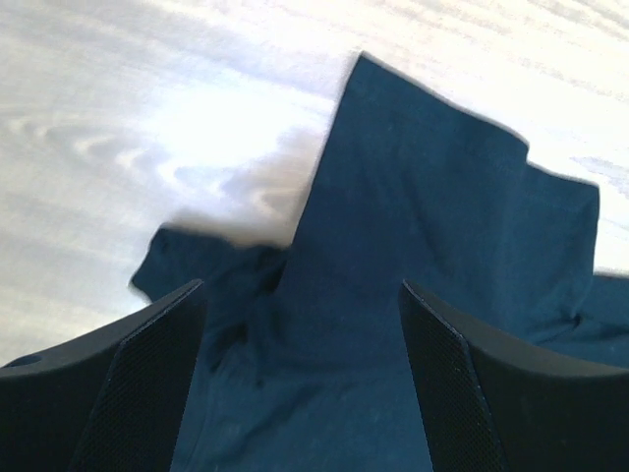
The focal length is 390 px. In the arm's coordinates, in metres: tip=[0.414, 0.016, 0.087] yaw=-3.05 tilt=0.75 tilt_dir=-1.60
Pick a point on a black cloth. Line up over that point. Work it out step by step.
Black cloth: at (427, 194)
Where the gripper would land: (293, 251)
Gap right in the image ~ 0.078 m
Gap up in the image ~ 0.031 m
Image right, in the arm's axes = (cos(yaw), sin(yaw)) = (cos(-3.05), sin(-3.05)) = (-0.996, -0.091)
Image up, in the arm's axes = (-sin(yaw), cos(yaw)) = (0.091, -0.996)
Move = gap right * image right + gap up * image up = 0.078 * (-0.996, -0.091) + 0.031 * (0.091, -0.996) = (-0.075, -0.038) m
Goal = tip + move = (0.414, 0.016) + (-0.075, -0.038) = (0.339, -0.022) m
Length of the move = sqrt((-0.075)**2 + (-0.038)**2) = 0.084 m
Lined up before the move (within 0.02 m)? 0.084 >= 0.02, so no
